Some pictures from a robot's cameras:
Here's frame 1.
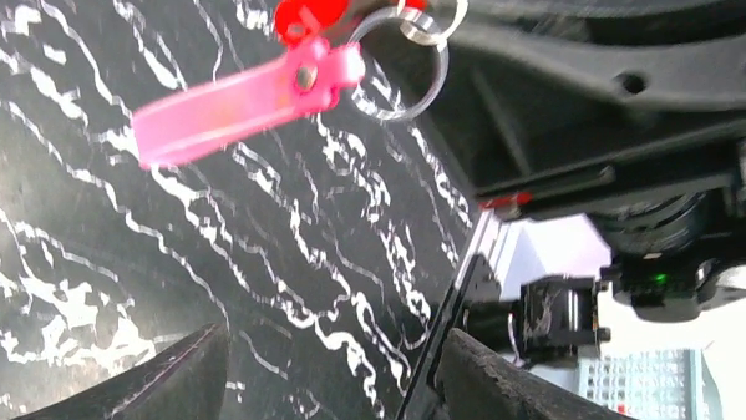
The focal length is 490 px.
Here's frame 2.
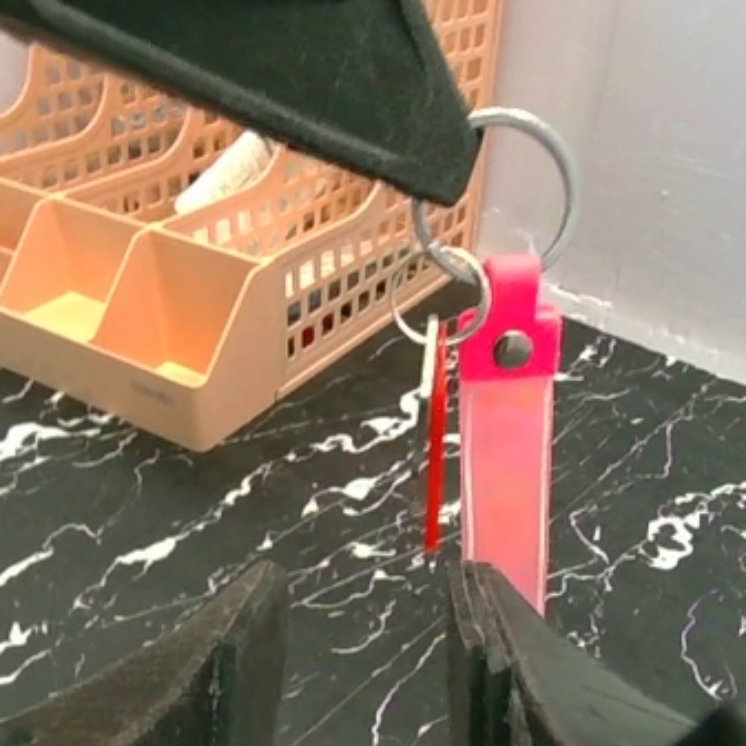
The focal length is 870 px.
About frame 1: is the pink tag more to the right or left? left
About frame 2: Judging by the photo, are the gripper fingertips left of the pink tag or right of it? left
